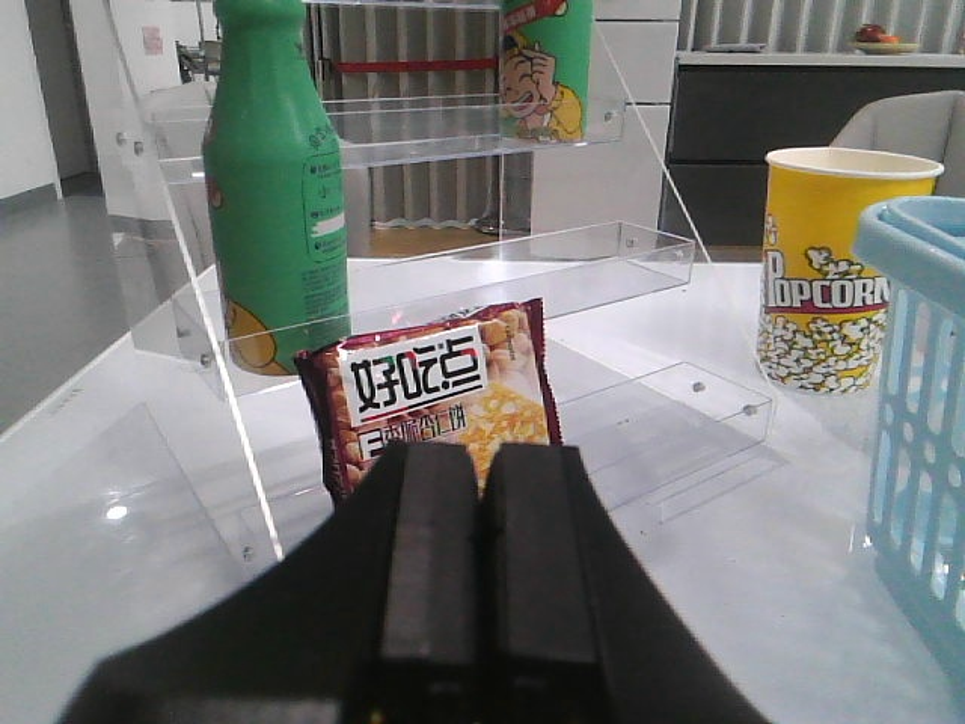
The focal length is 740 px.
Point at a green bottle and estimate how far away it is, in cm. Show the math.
Position in the image: (275, 198)
Edge pixels: (207, 190), (342, 182)
Size in pixels = sqrt((342 - 207)^2 + (190 - 182)^2) = 135 px
Real size: about 6.4 cm
Depth = focal length * real size / size in pixels = 740 * 6.4 / 135 = 35.1 cm
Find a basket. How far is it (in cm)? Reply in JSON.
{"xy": [920, 379], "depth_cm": 33.5}
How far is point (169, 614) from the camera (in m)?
0.362
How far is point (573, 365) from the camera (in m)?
0.642
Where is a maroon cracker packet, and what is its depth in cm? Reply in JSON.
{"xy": [439, 395], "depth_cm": 37.2}
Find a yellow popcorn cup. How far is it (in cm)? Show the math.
Position in the image: (828, 264)
Edge pixels: (839, 393), (855, 150)
Size in pixels = sqrt((855 - 839)^2 + (393 - 150)^2) = 244 px
Real size: about 19.6 cm
Depth = focal length * real size / size in pixels = 740 * 19.6 / 244 = 59.4 cm
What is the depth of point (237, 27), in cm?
33.2
